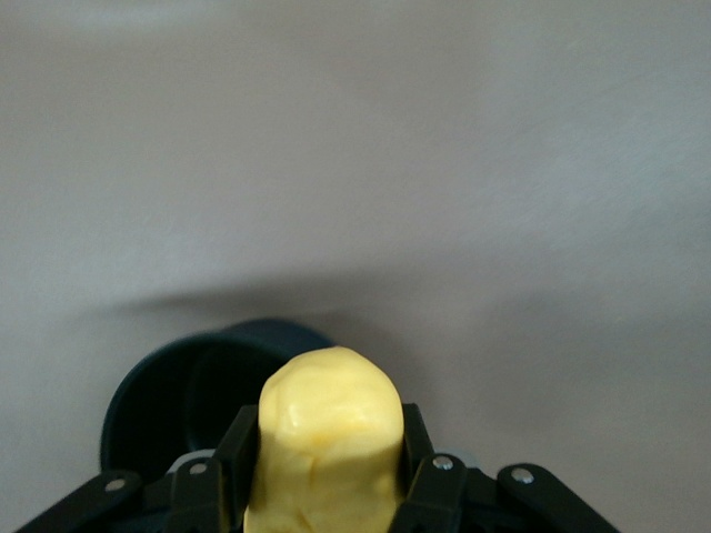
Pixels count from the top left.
Which one is closer to the lens, the potato at x=326, y=433 or the point at x=169, y=43, in this image? Answer: the potato at x=326, y=433
From where this photo was taken, how far away is the point at x=653, y=459 in inches? Answer: 11.6in
distance camera the point at x=204, y=436
(in inches) Answer: 13.5in
Given the point at x=661, y=131 and the point at x=200, y=260, return the one closer to the camera. Answer: the point at x=661, y=131
What distance separates the point at x=200, y=260 from the potato at x=326, y=433 in inches? Answer: 9.9in
distance camera the point at x=467, y=235
(in inches) Answer: 12.1in
Camera-to-point at x=52, y=406 range in inches? Answer: 14.6in
